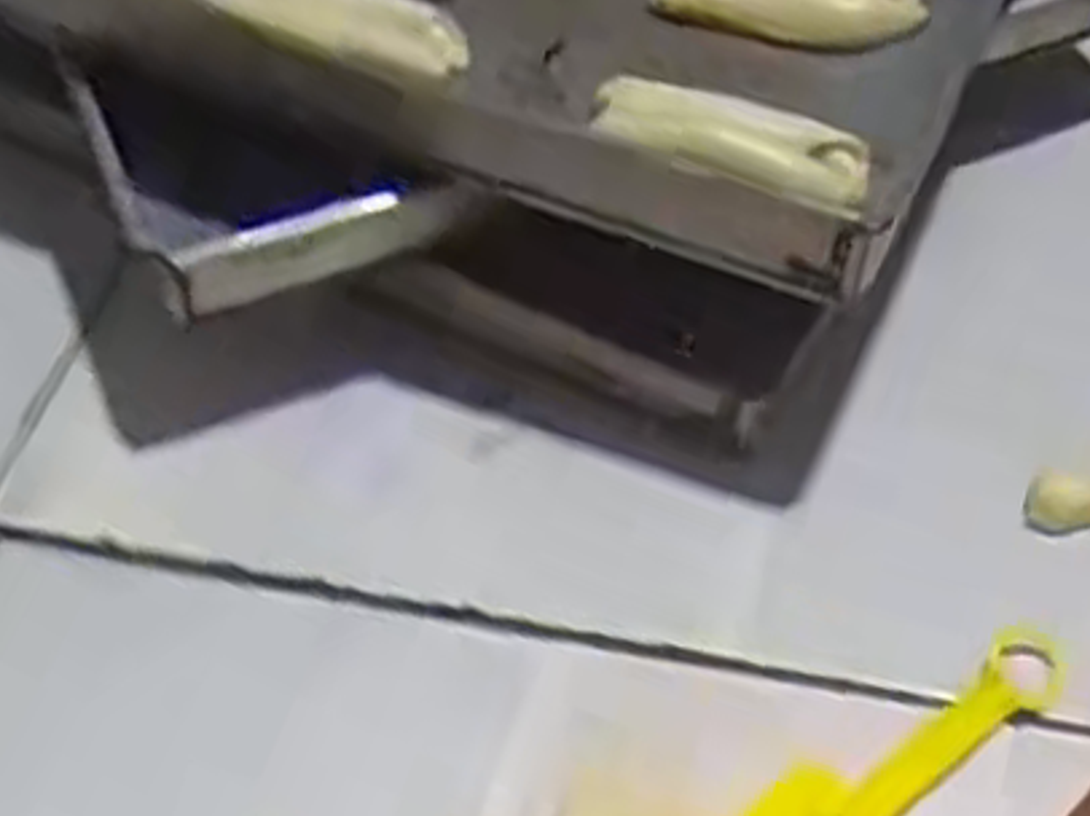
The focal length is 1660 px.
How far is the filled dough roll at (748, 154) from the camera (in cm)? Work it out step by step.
Edges: (595, 94), (869, 183)
Actual span ~ 10.6 cm
Span in the image = sqrt((869 - 595)**2 + (183 - 94)**2) = 288 px
Depth = focal length * actual span / span in the image = 1660 * 10.6 / 288 = 61.1 cm
